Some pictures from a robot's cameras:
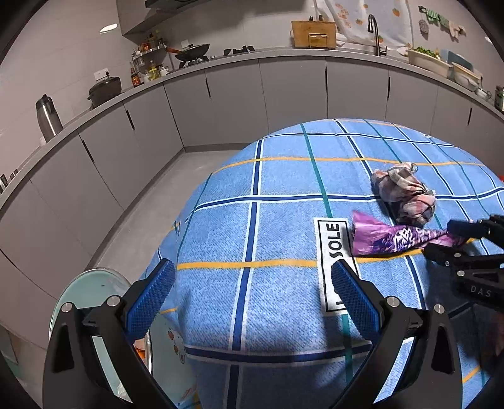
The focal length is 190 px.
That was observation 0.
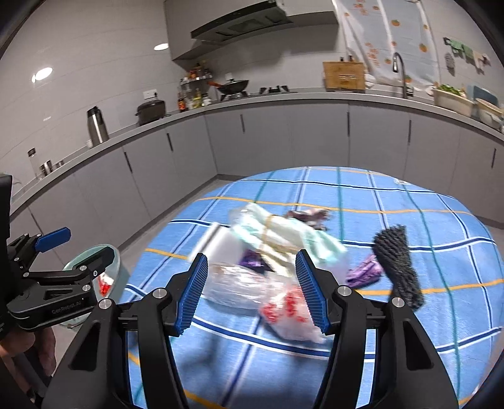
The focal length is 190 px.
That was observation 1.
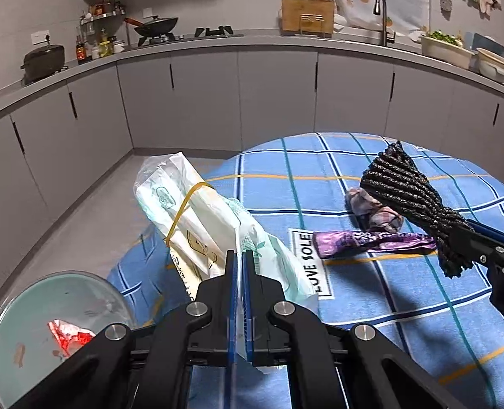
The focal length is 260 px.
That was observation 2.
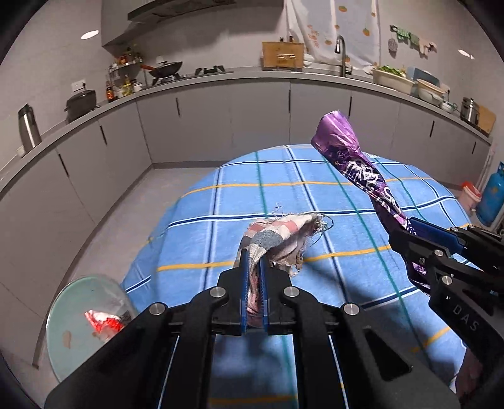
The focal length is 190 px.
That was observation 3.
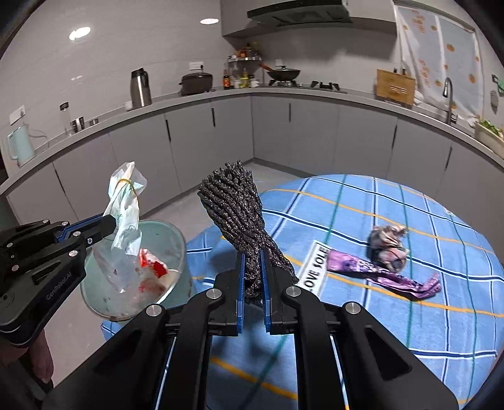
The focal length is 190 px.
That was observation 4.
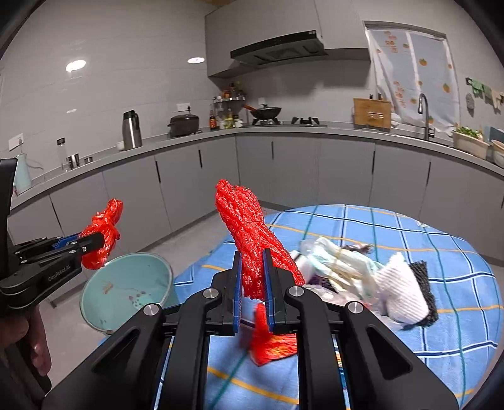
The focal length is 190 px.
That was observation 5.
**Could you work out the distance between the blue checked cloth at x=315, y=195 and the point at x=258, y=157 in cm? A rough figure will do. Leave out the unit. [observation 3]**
17

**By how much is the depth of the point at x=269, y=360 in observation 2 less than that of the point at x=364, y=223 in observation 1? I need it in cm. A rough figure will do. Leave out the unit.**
20

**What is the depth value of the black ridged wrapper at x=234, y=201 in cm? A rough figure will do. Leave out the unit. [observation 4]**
15

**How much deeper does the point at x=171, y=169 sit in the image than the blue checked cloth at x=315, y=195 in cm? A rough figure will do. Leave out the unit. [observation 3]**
134

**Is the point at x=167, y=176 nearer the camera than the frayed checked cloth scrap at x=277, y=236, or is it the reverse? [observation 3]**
frayed checked cloth scrap at x=277, y=236

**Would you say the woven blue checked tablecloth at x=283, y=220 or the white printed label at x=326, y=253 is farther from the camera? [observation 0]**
woven blue checked tablecloth

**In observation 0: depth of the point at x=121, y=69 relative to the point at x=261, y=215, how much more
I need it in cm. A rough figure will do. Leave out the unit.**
102

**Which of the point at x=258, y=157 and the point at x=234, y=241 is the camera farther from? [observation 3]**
point at x=258, y=157

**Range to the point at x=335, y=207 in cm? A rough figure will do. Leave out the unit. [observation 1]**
32

